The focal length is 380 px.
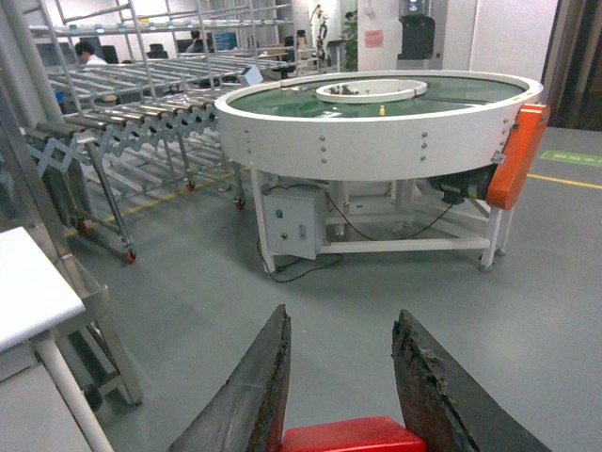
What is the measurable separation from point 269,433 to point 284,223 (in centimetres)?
169.8

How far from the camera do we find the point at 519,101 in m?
1.508

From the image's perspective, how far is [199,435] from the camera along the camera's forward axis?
61mm

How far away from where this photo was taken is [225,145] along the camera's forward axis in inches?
72.31

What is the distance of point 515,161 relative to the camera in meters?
1.514

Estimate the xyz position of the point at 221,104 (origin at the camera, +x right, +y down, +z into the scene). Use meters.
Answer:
(-0.432, -0.664, 1.914)

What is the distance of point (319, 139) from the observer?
1446 millimetres

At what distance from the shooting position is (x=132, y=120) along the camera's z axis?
2051 mm

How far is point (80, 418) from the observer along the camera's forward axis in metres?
0.792

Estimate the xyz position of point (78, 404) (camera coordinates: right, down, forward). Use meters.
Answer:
(-0.476, 0.355, 0.786)

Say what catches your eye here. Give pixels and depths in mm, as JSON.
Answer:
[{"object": "red block", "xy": [353, 435], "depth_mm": 83}]

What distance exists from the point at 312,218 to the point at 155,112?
1.192 m

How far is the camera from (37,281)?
0.709m

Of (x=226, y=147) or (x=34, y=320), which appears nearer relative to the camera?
(x=34, y=320)

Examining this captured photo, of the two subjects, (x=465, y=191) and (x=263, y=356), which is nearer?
(x=263, y=356)

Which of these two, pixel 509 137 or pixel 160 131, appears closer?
pixel 509 137

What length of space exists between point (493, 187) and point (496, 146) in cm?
16.8

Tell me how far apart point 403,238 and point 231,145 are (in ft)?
3.515
